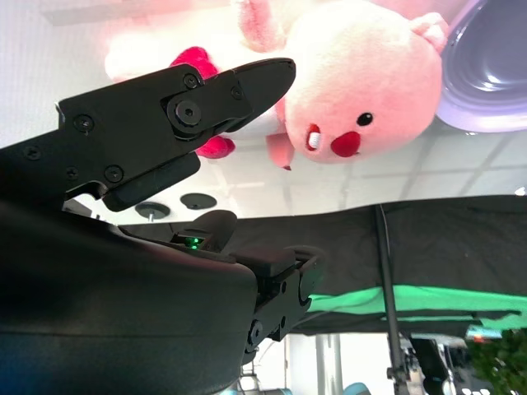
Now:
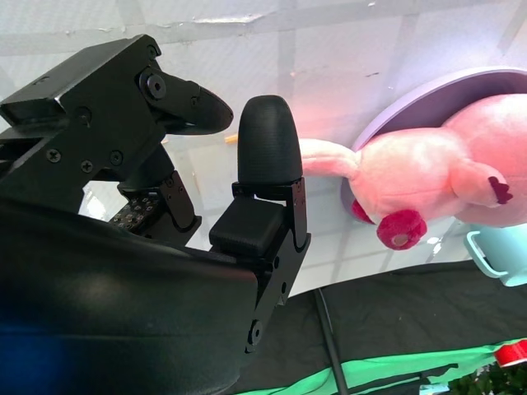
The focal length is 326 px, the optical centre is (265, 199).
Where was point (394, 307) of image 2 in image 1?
[463, 242]
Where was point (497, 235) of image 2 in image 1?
out of view
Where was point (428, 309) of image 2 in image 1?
[502, 250]
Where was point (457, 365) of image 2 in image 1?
[520, 313]
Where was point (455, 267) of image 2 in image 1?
out of view
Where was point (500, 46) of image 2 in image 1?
out of view
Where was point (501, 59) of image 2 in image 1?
out of view
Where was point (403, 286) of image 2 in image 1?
[478, 223]
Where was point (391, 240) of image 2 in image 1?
moved
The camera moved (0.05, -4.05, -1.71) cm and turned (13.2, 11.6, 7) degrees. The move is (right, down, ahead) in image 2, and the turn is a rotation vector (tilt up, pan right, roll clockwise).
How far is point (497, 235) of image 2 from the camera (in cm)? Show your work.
Match in image 1: out of view, so can't triangulate
Estimated depth ≈ 43.4 cm
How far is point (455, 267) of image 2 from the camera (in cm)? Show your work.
Match in image 1: out of view, so can't triangulate
Estimated depth ≈ 92.4 cm
